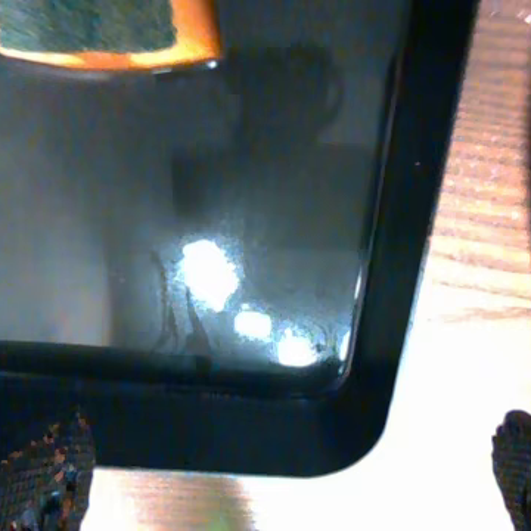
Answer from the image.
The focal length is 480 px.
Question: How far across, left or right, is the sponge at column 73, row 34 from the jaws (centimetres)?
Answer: Left: 5.4 cm

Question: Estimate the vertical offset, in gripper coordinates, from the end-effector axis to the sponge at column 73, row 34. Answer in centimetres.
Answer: Up: 7.2 cm

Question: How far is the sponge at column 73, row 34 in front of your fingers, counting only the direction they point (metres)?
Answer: 0.058 m

